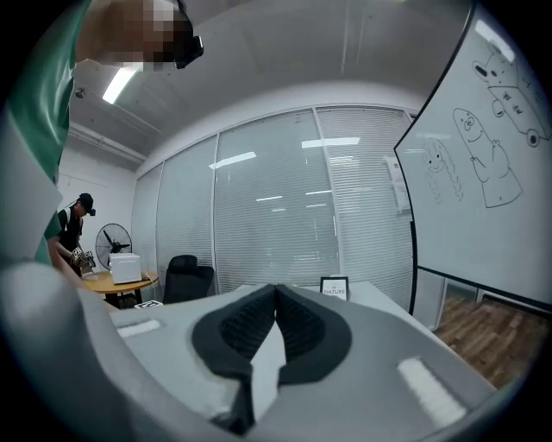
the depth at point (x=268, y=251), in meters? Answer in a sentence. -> Measured from the camera, point (x=268, y=251) is 1.043 m away.
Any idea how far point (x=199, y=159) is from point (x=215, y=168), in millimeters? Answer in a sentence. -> The distance of point (x=199, y=159) from point (x=215, y=168) is about 335 mm.
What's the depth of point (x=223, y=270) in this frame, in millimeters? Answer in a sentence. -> From where the picture was taken, point (x=223, y=270) is about 1117 mm away.
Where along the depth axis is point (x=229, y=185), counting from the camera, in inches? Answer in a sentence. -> In this image, the depth of point (x=229, y=185) is roughly 47.1 in.
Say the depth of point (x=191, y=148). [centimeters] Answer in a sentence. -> Point (x=191, y=148) sits 142.5 cm from the camera.
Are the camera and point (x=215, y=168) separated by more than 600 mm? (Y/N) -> Y.
